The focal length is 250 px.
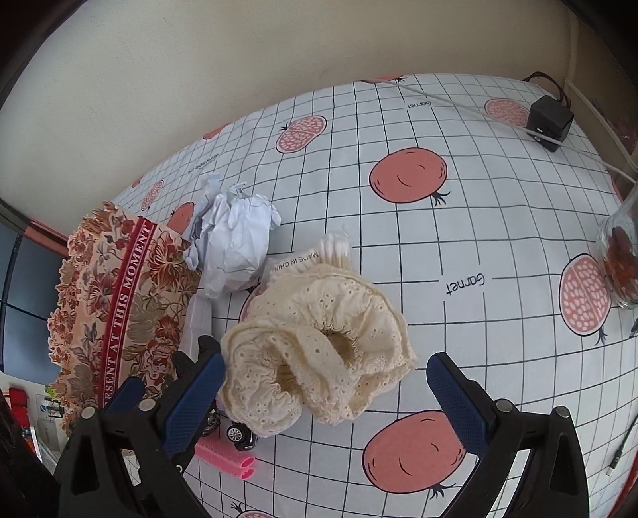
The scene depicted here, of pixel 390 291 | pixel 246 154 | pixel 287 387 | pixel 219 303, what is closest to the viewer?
pixel 287 387

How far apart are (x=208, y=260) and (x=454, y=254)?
0.577 ft

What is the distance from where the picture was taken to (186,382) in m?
0.075

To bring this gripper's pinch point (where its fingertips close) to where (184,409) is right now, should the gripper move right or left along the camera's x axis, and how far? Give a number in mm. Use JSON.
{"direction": "left", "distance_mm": 49}

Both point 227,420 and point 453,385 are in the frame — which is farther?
point 227,420

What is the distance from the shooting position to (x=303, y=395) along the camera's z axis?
0.370 feet

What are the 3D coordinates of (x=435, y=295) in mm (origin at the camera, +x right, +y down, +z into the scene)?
(74, 10, 151)

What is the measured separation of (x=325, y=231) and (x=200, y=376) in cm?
14.7

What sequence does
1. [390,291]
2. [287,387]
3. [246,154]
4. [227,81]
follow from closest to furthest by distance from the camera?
[287,387], [390,291], [246,154], [227,81]

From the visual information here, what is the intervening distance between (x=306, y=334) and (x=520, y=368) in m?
0.141

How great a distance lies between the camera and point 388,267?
0.169 metres

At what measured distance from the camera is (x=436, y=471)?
0.112 m

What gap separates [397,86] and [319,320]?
308 millimetres

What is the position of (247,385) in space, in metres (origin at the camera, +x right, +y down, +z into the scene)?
(-0.035, 0.048, 0.102)

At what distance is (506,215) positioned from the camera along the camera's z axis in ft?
0.480

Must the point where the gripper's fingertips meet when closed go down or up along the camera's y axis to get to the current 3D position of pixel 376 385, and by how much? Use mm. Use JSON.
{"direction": "down", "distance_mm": 22}

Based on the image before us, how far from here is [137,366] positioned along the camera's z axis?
0.526ft

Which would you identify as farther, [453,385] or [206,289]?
[206,289]

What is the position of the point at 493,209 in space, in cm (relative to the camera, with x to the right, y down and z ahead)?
(13.2, -5.6, 15.1)

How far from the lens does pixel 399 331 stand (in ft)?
0.426

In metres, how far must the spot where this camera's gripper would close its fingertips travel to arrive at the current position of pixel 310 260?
0.055

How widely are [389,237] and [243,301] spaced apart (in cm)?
13.1

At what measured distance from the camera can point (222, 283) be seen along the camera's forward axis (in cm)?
16.8

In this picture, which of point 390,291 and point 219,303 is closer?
point 390,291

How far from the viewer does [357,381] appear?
0.121 m

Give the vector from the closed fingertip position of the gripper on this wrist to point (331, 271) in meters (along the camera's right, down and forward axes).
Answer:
(0.003, -0.042, 0.005)

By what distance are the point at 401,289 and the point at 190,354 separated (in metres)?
0.175
